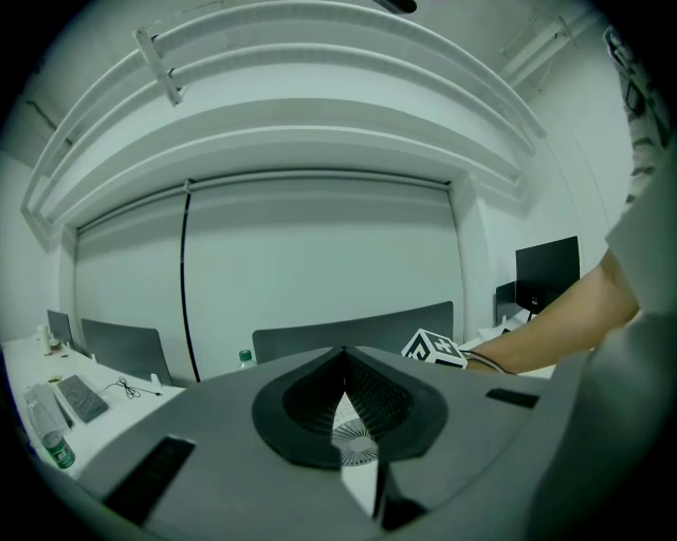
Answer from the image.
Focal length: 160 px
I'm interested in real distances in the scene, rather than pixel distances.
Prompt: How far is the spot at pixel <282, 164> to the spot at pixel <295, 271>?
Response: I'd say 597 millimetres.

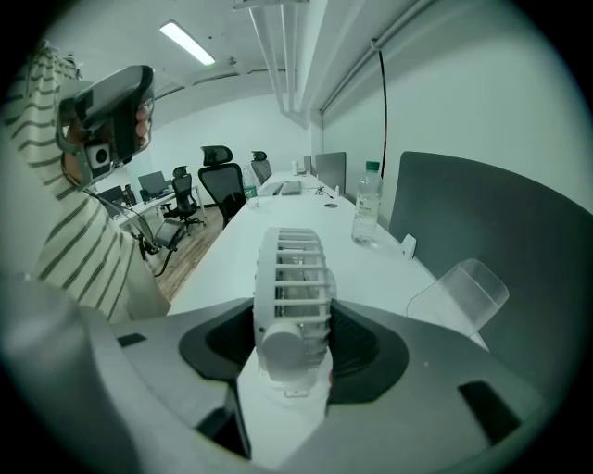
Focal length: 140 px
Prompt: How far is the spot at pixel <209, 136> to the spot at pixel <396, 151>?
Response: I'd say 3588 millimetres.

